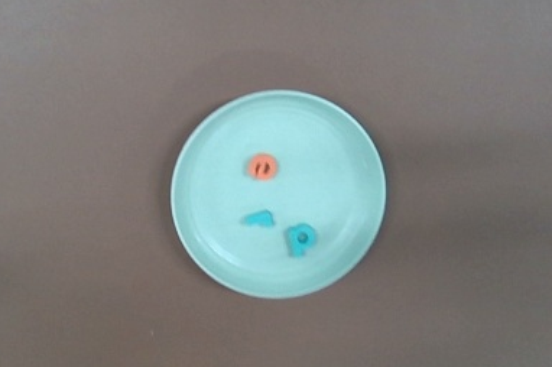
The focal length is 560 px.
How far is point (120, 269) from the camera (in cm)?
56.6
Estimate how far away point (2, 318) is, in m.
0.581
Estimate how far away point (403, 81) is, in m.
0.516
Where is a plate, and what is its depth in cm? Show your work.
Location: (278, 190)
Opposite edges: (171, 194), (385, 194)
Size in the image = 385 - 171 = 214 px
Real size: about 19.9 cm
Distance = focal length * real size / size in the image = 560 * 19.9 / 214 = 52.1 cm
